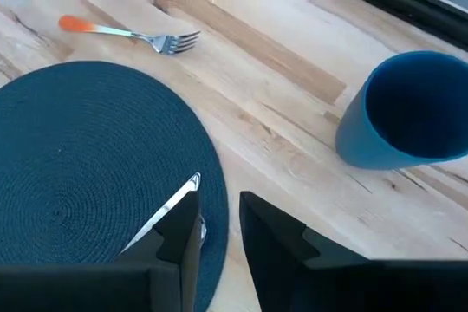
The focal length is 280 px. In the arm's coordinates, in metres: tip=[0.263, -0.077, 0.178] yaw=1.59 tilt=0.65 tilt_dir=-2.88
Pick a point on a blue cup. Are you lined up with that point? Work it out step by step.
Blue cup: pixel (406, 109)
Where the gripper would land if lowered vertically: (238, 223)
Offset right in the image ≈ 0.153 m
Offset up in the image ≈ 0.096 m
Image right, in the arm's axes = (cos(yaw), sin(yaw)) = (cos(1.59), sin(1.59)) = (-0.019, 1.000)
Image up, in the arm's axes = (-sin(yaw), cos(yaw)) = (-1.000, -0.019)
Move = offset right × image right + offset up × image up = 0.153 × (-0.019, 1.000) + 0.096 × (-1.000, -0.019) = (-0.099, 0.151) m
Target = tip + move = (0.263, -0.077) + (-0.099, 0.151) = (0.164, 0.074) m
Distance to move = √((-0.099)² + 0.151²) = 0.181 m
Lined up (within 0.02 m)? 0.181 ≥ 0.02, so no
